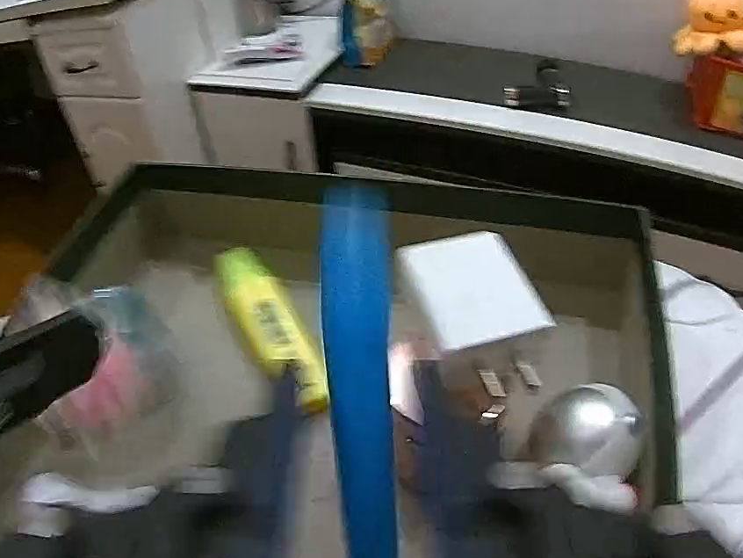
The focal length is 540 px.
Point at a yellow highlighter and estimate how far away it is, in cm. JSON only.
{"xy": [256, 296], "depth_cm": 25.6}
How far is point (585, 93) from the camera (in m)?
1.009
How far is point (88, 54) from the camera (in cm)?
99.3
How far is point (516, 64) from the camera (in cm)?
112.2
